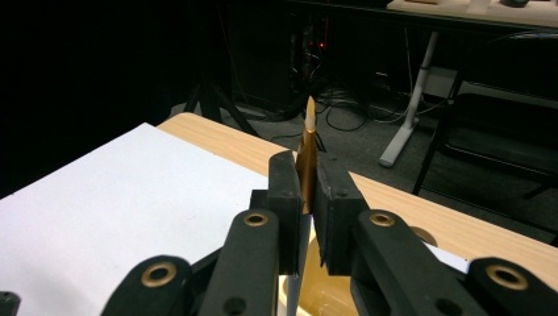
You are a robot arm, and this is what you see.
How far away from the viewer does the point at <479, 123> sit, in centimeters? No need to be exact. 94 cm
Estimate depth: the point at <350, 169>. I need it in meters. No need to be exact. 1.43 m
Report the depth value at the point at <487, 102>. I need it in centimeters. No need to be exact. 103 cm
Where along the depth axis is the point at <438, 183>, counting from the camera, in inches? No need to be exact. 53 in
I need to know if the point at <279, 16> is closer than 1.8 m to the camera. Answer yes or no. yes
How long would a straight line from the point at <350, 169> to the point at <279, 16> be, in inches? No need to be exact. 33 in
